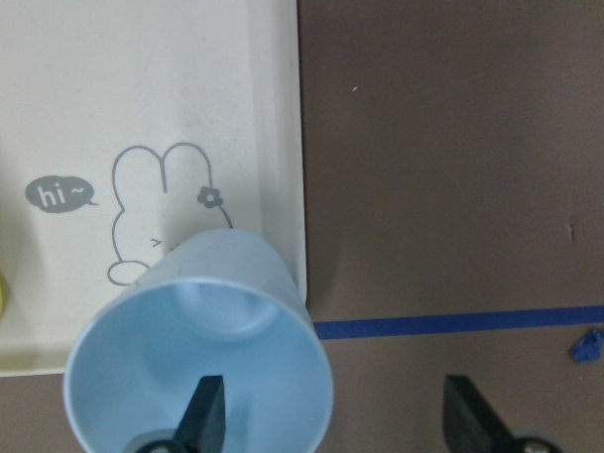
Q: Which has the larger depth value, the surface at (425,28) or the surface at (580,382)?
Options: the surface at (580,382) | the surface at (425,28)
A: the surface at (580,382)
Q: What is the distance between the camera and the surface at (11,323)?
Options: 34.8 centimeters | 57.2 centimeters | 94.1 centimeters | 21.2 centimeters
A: 21.2 centimeters
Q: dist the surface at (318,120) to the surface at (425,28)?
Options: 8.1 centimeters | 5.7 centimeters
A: 5.7 centimeters
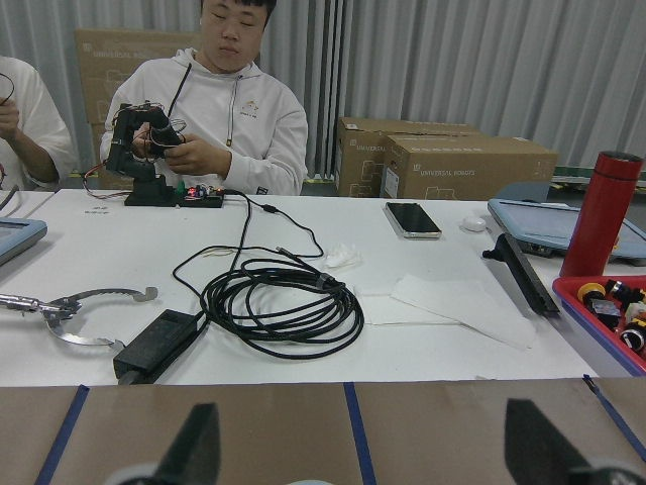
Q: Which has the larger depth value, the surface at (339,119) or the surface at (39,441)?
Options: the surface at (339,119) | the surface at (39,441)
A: the surface at (339,119)
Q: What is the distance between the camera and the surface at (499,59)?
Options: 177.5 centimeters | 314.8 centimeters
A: 314.8 centimeters
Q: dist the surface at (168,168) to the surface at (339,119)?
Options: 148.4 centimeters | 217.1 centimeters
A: 217.1 centimeters
